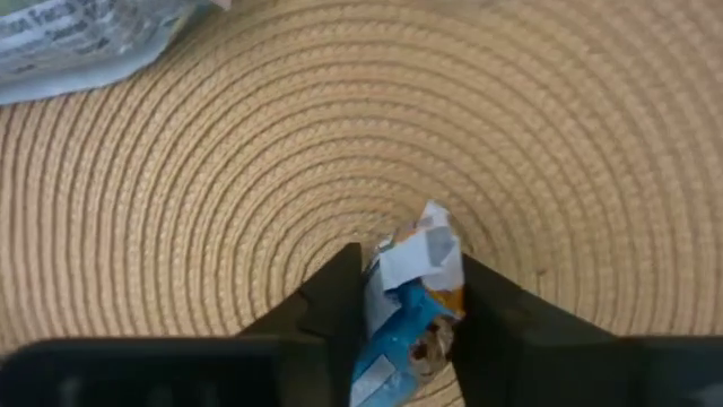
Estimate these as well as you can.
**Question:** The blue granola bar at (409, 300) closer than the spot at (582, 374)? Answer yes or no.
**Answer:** no

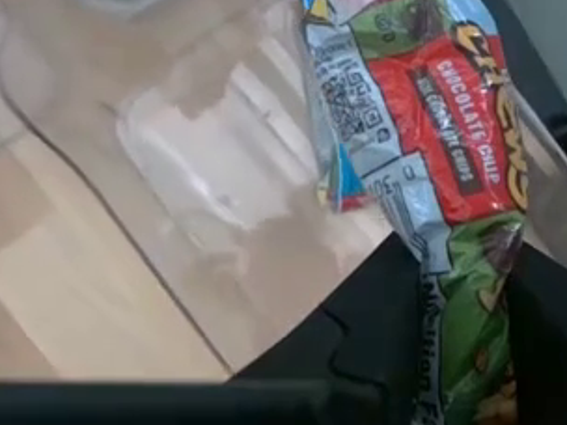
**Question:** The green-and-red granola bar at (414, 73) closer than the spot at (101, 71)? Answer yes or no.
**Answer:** yes

